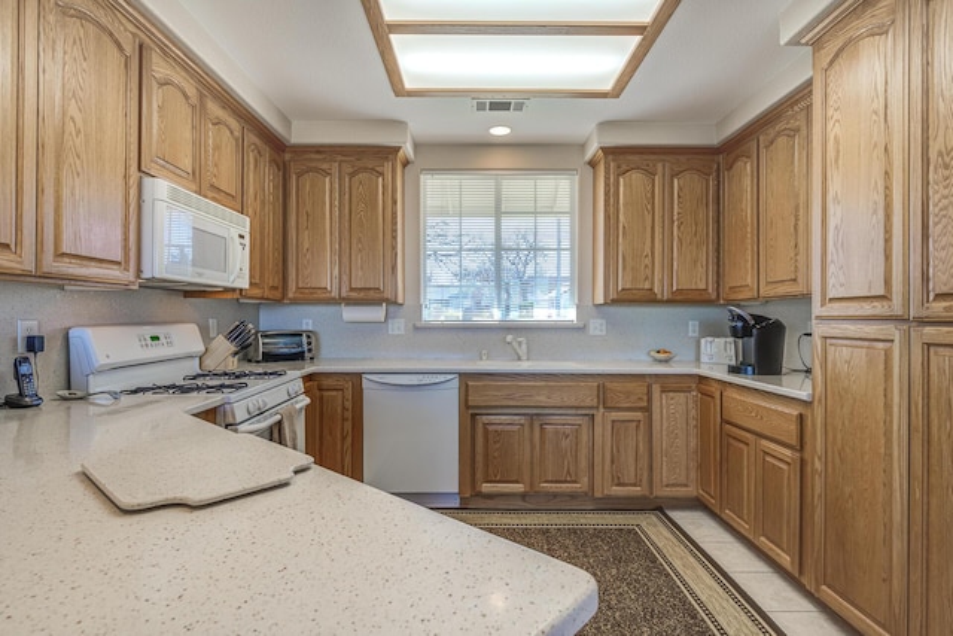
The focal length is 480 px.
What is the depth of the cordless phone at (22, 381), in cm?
158.6
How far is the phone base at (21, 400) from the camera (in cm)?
155.4
